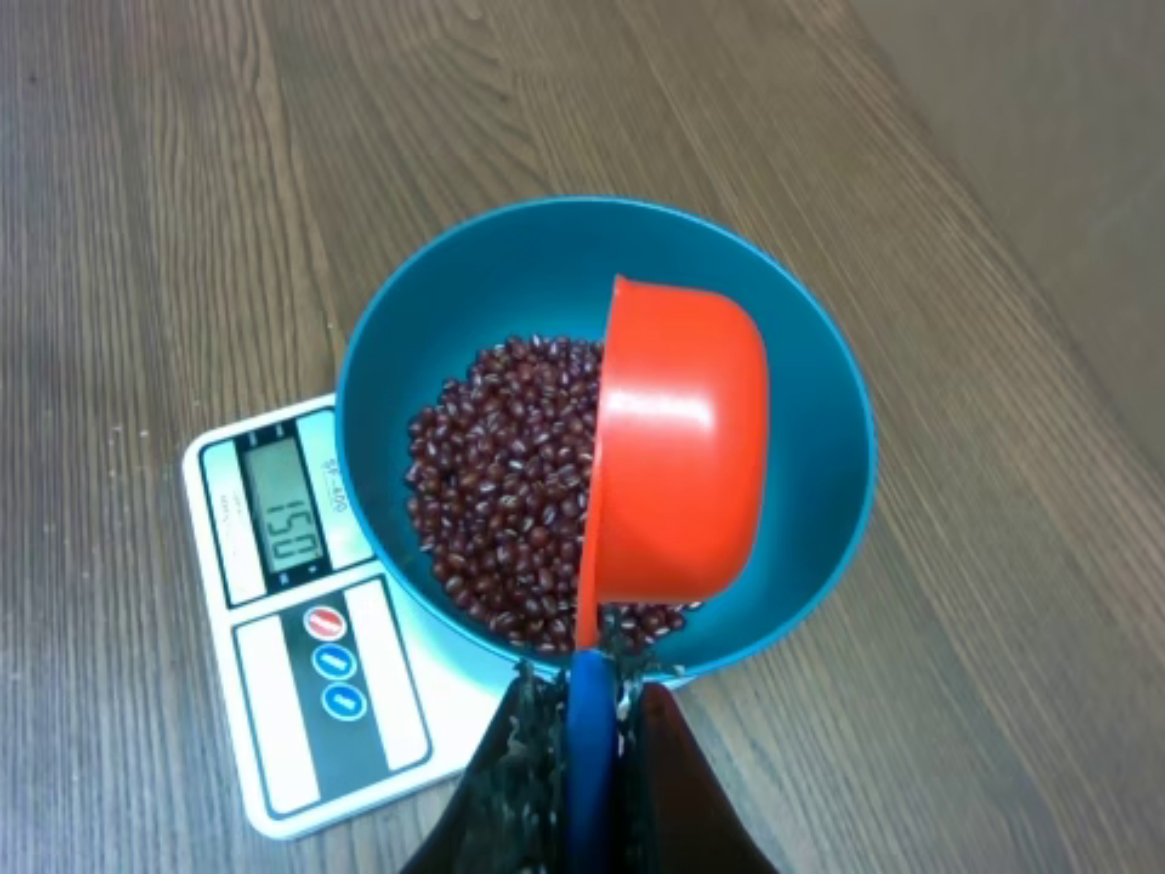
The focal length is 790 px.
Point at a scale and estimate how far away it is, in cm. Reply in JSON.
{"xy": [360, 688], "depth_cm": 27.1}
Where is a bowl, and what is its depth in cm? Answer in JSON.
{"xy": [515, 275], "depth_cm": 29.3}
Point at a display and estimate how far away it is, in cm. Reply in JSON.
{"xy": [285, 513], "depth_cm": 29.7}
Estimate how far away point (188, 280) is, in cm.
35.4
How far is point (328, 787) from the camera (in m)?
0.257
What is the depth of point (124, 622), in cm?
28.6
